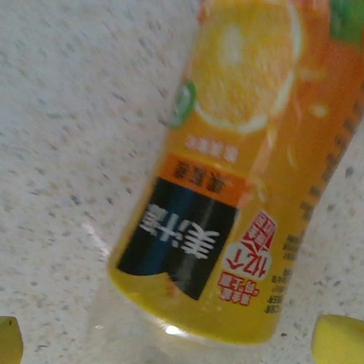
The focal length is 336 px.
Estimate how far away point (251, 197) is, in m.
0.089
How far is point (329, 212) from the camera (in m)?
0.138
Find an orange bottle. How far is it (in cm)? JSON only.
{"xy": [228, 171], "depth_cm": 8.9}
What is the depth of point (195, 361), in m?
0.100
